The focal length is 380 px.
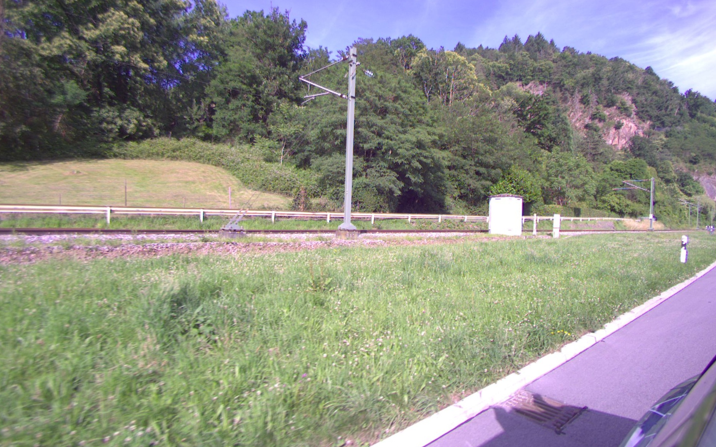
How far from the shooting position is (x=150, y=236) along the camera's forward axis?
37.4 feet

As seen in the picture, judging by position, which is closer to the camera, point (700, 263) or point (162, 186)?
point (700, 263)

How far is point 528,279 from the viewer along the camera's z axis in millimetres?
8305

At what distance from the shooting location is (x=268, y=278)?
632 cm

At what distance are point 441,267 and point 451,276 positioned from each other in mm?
919

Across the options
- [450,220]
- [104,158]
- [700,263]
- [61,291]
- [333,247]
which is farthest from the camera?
[104,158]

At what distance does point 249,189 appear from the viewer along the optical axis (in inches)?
1317

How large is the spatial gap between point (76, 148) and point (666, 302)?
4446cm

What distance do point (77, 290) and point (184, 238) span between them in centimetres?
703

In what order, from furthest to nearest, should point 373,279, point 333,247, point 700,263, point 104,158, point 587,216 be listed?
point 587,216, point 104,158, point 700,263, point 333,247, point 373,279

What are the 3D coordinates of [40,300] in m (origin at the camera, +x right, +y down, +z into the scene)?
(-3.73, 0.87, 4.46)

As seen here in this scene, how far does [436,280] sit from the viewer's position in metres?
7.43

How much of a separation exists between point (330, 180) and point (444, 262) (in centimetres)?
2654

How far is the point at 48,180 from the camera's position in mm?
26927

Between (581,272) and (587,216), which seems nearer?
(581,272)

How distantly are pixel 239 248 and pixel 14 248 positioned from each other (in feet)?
16.4

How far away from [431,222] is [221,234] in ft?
72.0

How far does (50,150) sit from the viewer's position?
34.2 m

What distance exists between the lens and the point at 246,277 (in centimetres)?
563

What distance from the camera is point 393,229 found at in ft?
78.0

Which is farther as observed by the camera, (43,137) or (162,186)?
(43,137)

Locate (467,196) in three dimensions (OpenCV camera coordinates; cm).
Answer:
(1334, -311, 4630)

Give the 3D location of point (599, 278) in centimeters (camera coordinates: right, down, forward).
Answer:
(529, 116, 839)
